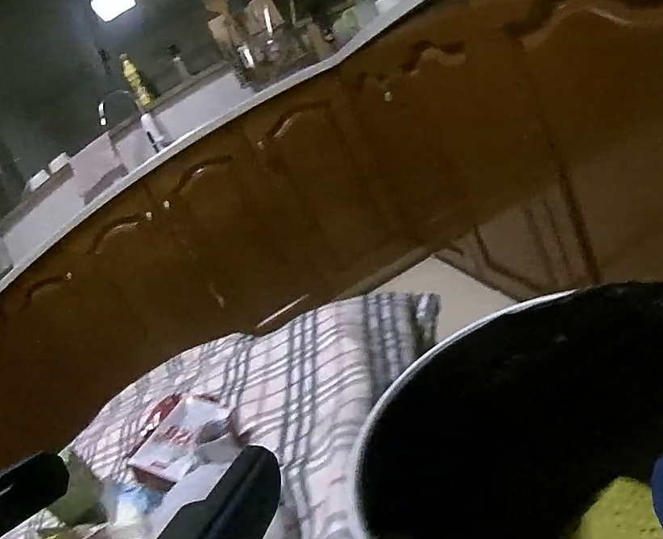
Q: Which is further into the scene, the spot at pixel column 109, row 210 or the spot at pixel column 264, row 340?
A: The spot at pixel column 109, row 210
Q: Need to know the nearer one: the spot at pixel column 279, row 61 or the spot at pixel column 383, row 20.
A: The spot at pixel column 383, row 20
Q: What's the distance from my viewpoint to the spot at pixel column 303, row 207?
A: Approximately 5.4 feet
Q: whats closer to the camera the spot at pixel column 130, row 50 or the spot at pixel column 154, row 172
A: The spot at pixel column 154, row 172
